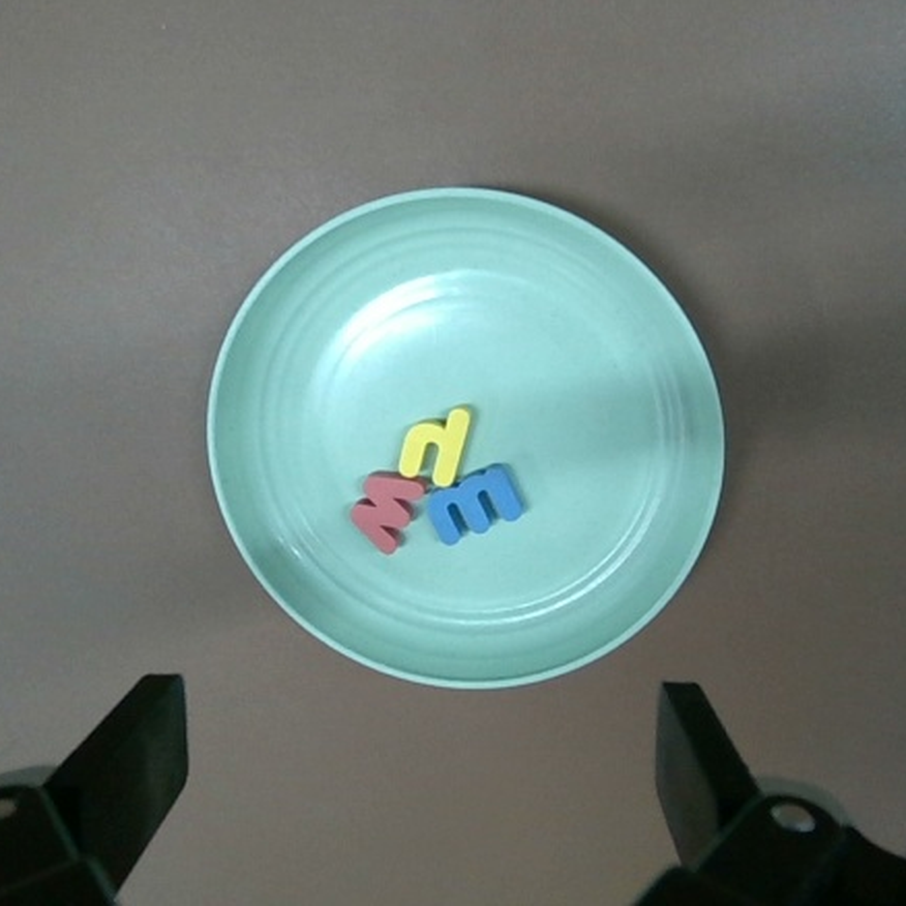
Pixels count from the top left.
[request] I want to point straight at the green plate located at (571, 400). In my camera view, up or down?
[reply] up
[request] After a 200 mm push forward along its pointing axis, is the end effector still shy of the green plate located at (571, 400)? True or false?
[reply] false
[request] How far is the green plate located at (571, 400) laterally from where the fingertips are? No need to be exact.
[reply] 49 mm right
